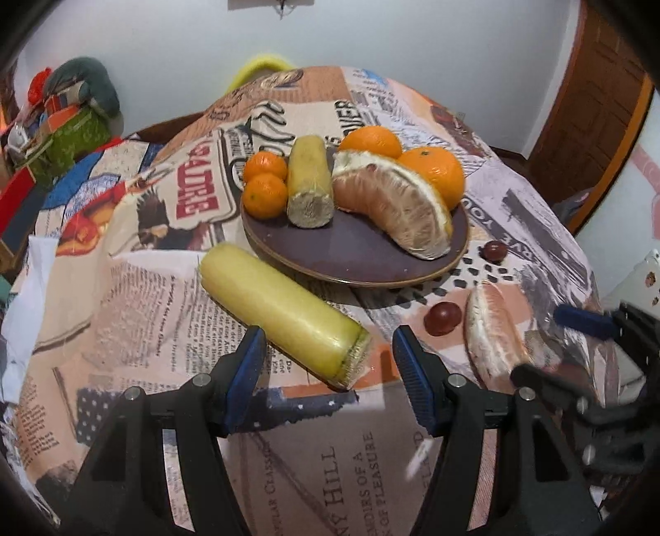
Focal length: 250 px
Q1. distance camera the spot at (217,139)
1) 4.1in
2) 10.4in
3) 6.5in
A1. 2

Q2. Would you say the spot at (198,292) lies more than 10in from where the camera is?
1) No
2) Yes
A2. 1

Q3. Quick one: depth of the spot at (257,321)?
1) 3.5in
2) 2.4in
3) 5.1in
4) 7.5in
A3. 3

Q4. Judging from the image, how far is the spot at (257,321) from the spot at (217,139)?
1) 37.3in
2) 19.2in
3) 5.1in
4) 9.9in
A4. 4

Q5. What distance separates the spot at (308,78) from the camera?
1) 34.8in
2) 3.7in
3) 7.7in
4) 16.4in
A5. 4

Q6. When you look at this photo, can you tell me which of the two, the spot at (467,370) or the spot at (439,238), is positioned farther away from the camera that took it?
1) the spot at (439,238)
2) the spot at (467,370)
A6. 1

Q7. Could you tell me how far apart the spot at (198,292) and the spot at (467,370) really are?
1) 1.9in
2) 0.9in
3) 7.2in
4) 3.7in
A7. 3

